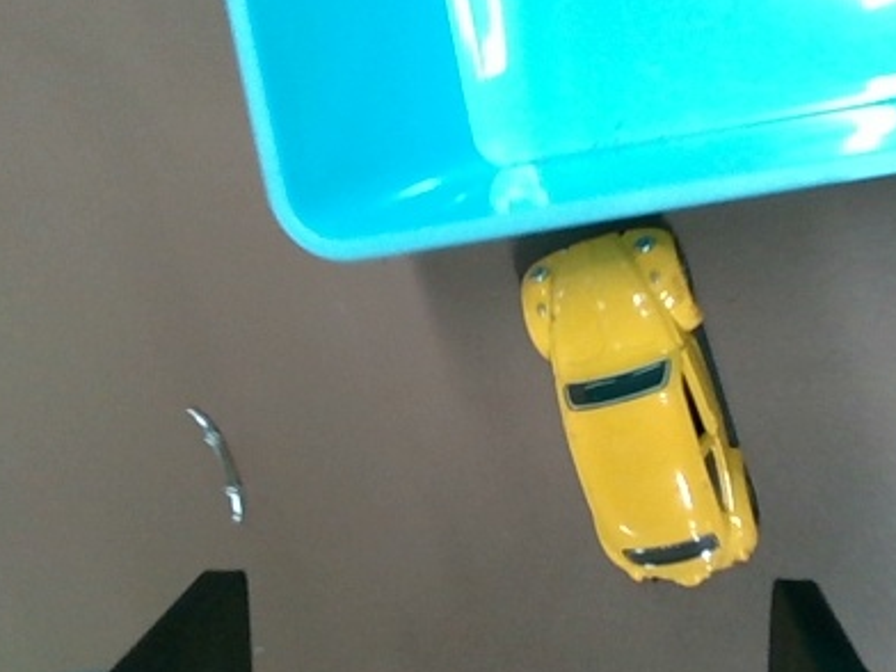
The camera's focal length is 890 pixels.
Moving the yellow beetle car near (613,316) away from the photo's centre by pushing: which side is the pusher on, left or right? left
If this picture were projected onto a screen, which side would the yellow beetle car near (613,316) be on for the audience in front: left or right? right
